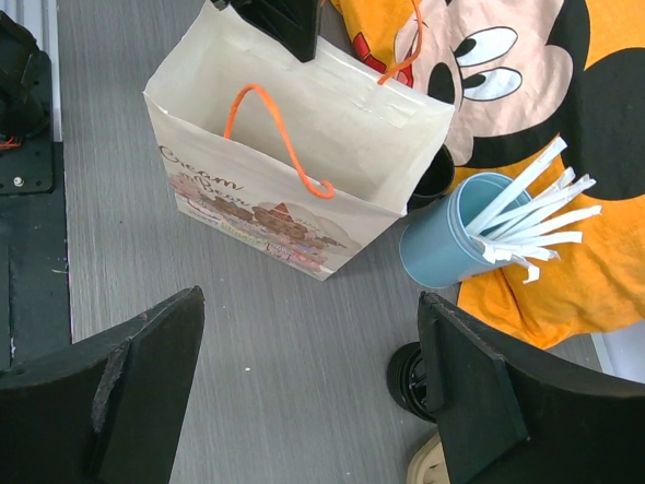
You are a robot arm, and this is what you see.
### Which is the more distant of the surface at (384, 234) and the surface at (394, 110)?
The surface at (384, 234)

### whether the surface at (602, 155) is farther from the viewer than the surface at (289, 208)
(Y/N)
Y

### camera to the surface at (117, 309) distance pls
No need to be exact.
About 20 inches

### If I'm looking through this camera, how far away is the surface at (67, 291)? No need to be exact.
About 19 inches

